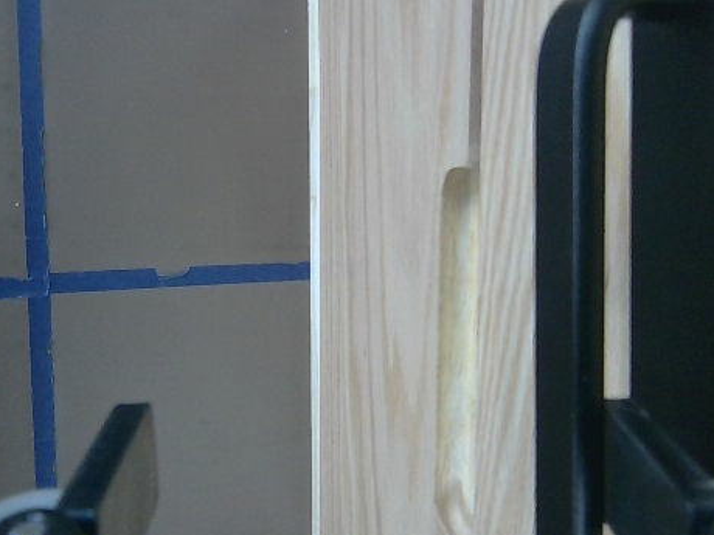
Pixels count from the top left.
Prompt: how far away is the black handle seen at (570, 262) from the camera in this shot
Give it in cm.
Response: Roughly 14.0 centimetres from the viewpoint.

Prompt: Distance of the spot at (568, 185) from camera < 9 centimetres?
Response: No

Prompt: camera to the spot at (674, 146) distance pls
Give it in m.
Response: Roughly 0.156 metres.

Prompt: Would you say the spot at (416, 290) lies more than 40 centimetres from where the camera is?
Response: No

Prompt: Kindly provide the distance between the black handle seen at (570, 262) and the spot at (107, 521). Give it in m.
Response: Around 0.093 metres, point to point.

